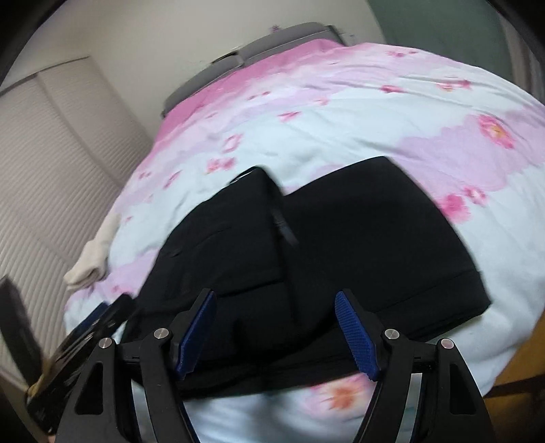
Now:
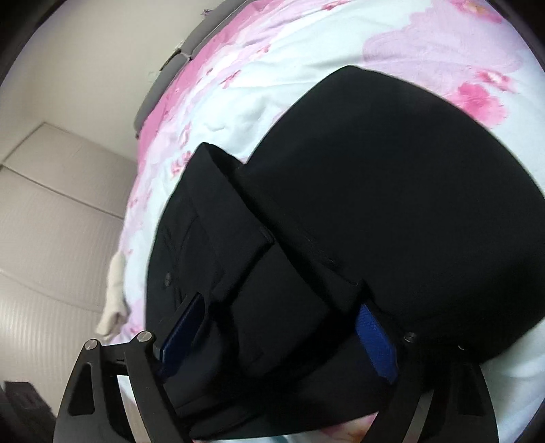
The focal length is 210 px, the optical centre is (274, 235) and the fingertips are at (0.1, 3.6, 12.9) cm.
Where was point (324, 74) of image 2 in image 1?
[366, 152]
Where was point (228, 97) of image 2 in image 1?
[285, 132]
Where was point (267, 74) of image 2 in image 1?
[323, 129]
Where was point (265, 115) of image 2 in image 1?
[312, 162]
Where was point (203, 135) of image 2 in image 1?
[253, 152]
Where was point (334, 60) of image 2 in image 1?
[375, 143]
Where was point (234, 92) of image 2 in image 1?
[291, 130]
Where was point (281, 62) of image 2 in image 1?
[336, 124]
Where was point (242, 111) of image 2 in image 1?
[294, 151]
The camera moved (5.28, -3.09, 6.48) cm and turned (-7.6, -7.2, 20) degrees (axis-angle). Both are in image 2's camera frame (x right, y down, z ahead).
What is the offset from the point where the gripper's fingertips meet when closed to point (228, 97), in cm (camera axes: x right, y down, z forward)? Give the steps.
Match in image 1: (285, 132)
Lens distortion: too large to triangulate
Estimated depth ≈ 24.2 cm
Right of the camera ≈ -6.4 cm
Down from the camera ≈ -19.3 cm
From the fingertips = (right, down, depth) - fingertips = (-6.4, -19.3, 24.2) - (0.1, 3.6, 12.9) = (-6.5, -22.9, 11.3) cm
Between the fingers? no
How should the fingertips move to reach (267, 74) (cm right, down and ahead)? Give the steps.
Match in image 1: (323, 129)
Lens distortion: too large to triangulate
Estimated depth ≈ 20.6 cm
Right of the camera ≈ -0.9 cm
Down from the camera ≈ -20.1 cm
From the fingertips = (right, down, depth) - fingertips = (-0.9, -20.1, 20.6) - (0.1, 3.6, 12.9) = (-1.0, -23.7, 7.7) cm
Between the fingers? no
